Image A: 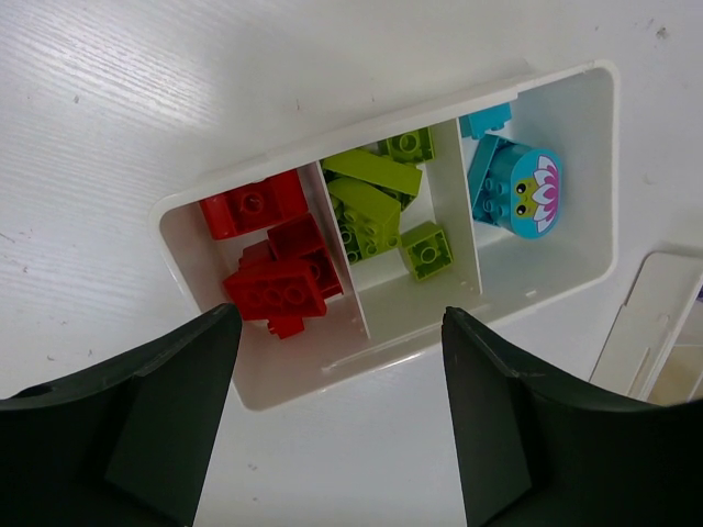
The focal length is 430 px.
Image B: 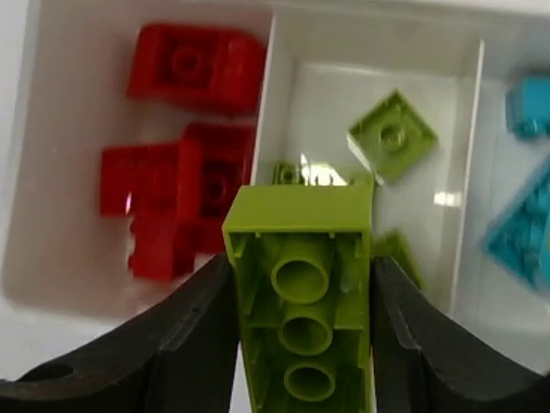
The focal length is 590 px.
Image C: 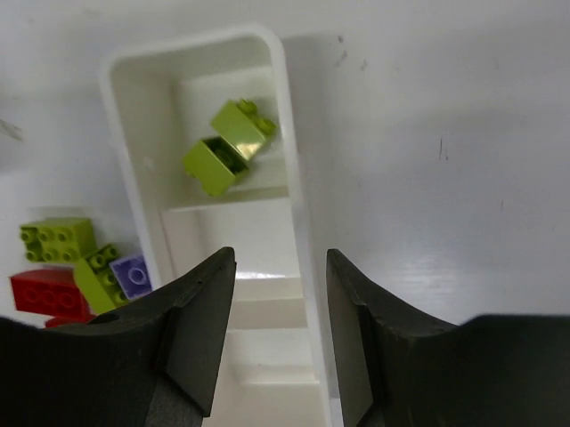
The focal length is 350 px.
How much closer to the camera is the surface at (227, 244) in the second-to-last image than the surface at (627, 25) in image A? 20 cm
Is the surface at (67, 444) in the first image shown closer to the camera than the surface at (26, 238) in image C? yes
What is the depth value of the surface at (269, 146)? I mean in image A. 29 cm
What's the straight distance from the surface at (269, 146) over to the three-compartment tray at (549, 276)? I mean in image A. 22 cm
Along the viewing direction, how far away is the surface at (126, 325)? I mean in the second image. 10 cm
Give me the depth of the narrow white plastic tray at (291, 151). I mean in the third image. 18 cm
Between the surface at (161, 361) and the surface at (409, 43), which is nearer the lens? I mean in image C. the surface at (161, 361)
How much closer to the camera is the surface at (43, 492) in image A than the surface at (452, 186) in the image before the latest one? 21 cm
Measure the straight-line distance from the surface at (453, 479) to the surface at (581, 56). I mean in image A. 42 cm
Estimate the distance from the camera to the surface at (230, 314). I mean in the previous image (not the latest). 13 cm
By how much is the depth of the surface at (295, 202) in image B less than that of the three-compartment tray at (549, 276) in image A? 17 cm
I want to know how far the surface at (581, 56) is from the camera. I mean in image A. 33 cm
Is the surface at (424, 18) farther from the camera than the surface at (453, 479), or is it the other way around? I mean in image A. the surface at (453, 479)
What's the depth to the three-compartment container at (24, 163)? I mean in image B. 23 cm
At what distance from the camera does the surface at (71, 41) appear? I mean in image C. 24 cm
